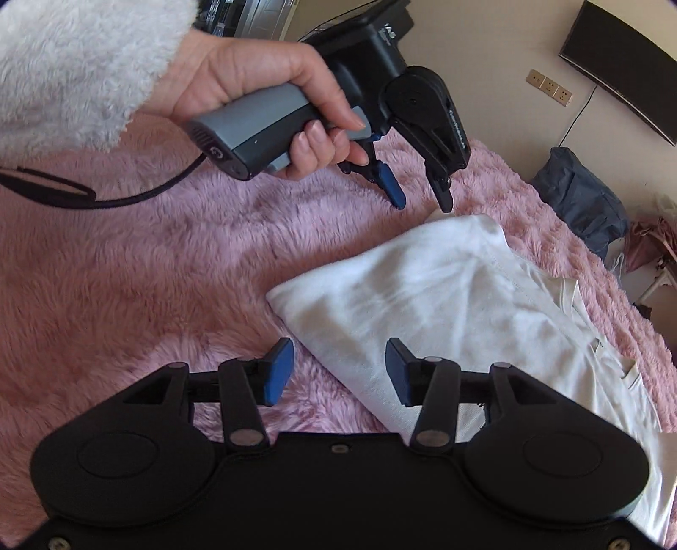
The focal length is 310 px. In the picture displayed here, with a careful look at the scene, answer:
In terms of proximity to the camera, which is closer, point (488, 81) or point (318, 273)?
point (318, 273)

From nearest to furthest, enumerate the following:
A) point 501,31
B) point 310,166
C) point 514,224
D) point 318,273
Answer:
point 310,166, point 318,273, point 514,224, point 501,31

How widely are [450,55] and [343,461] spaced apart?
6.686 ft

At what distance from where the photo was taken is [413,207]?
1.019 feet

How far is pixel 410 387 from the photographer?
0.093 m

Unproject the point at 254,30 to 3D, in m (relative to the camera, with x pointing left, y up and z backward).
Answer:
(0.799, 2.263, -2.217)

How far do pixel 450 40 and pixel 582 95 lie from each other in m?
0.838

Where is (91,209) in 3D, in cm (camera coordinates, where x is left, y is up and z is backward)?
(15.5, 3.9, -14.9)

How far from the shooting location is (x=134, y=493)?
0.114ft

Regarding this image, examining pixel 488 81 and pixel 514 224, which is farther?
pixel 488 81

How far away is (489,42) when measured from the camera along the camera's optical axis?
1274mm

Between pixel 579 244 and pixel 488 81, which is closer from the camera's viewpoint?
pixel 579 244

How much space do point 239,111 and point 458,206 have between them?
0.307 meters

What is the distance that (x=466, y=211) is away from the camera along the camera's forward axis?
36.7 centimetres

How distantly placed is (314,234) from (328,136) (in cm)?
7.6

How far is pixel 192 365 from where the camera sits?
0.425 feet

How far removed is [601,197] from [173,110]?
1536mm

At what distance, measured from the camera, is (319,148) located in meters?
0.168

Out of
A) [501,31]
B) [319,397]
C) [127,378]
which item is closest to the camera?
[127,378]

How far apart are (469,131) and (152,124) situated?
1712mm

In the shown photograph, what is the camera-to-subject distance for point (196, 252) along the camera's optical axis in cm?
17.2

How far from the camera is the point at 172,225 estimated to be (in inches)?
6.94

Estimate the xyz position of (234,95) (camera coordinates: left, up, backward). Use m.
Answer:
(0.052, 0.087, -0.132)
